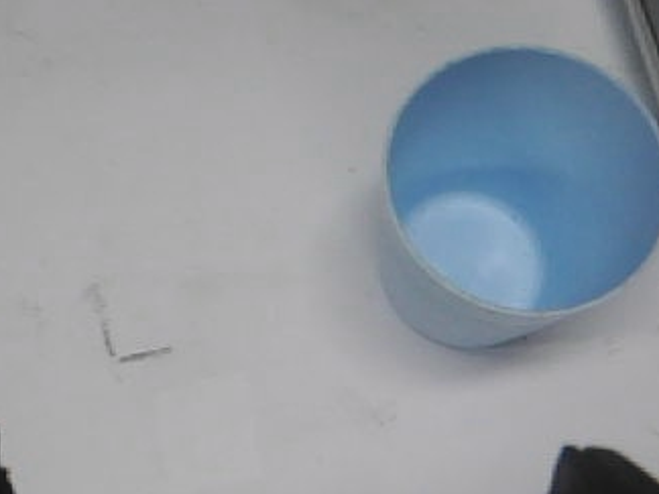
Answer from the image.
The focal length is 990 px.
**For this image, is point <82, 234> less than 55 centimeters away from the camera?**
Yes.

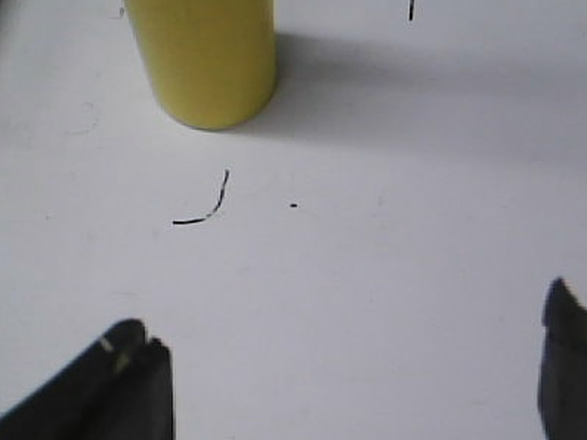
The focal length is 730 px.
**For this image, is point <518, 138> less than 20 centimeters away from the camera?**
No.

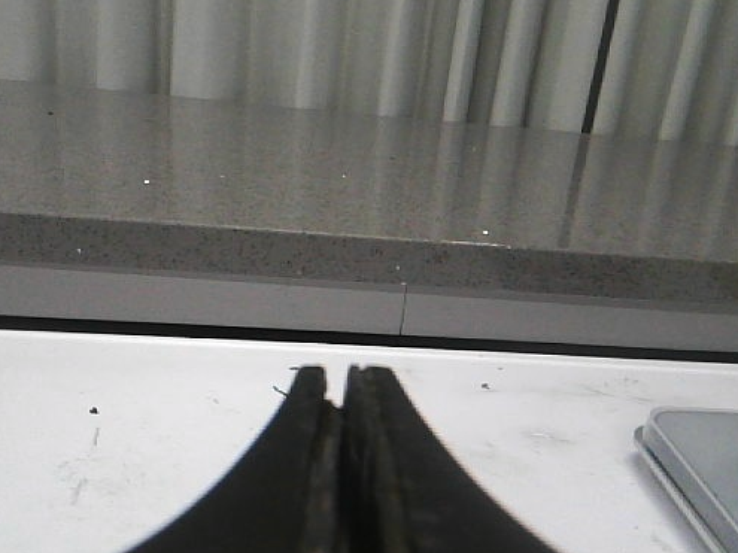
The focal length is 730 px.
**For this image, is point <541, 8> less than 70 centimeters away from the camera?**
No.

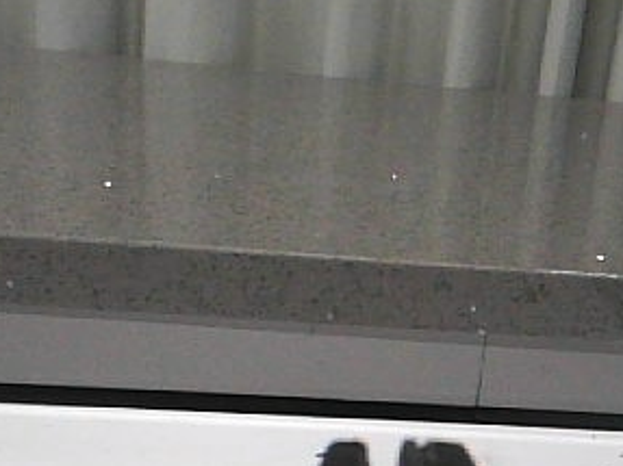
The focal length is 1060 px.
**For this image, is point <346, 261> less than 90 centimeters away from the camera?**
Yes.

